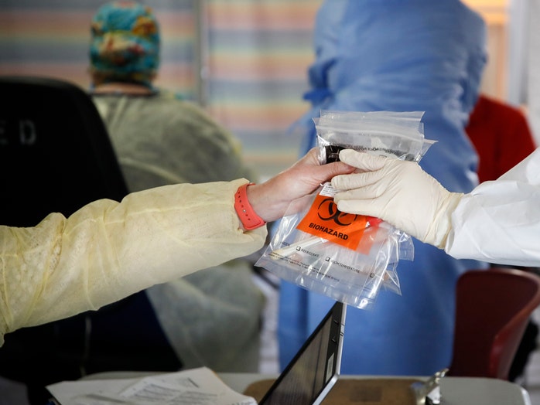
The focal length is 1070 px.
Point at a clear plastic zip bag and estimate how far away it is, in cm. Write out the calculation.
Position in the image: (344, 235)
Endpoints: (322, 294), (383, 111)
Span in pixels = √((383 - 322)² + (294 - 111)²) = 193 px
Actual span ≈ 23.0 cm
Depth = focal length · actual span / span in pixels = 1070 · 23.0 / 193 = 127.5 cm
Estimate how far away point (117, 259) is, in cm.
132.8
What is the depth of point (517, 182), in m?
1.215
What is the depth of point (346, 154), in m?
1.282
